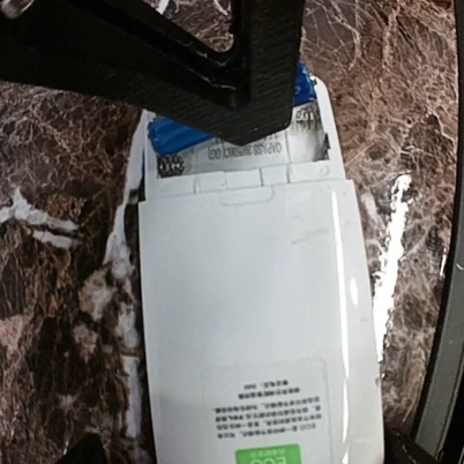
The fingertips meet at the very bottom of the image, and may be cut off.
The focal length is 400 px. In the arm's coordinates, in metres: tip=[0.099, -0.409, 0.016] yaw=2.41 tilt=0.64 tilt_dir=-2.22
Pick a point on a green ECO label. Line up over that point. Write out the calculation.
Green ECO label: at (281, 458)
Where the gripper would land: (243, 455)
Error right in the picture ≈ 0.009 m
Error up in the picture ≈ 0.003 m
Picture right, in the arm's axes = (cos(yaw), sin(yaw)) = (cos(2.41), sin(2.41)) = (-0.744, 0.668)
Picture up, in the arm's axes = (-sin(yaw), cos(yaw)) = (-0.668, -0.744)
Move = error right × picture right + error up × picture up = 0.009 × (-0.744, 0.668) + 0.003 × (-0.668, -0.744) = (-0.009, 0.004) m
Target = tip + move = (0.099, -0.409) + (-0.009, 0.004) = (0.090, -0.405) m
Distance to move = √((-0.009)² + 0.004²) = 0.010 m
Lined up before the move (within 0.02 m)? 0.010 < 0.02, so yes
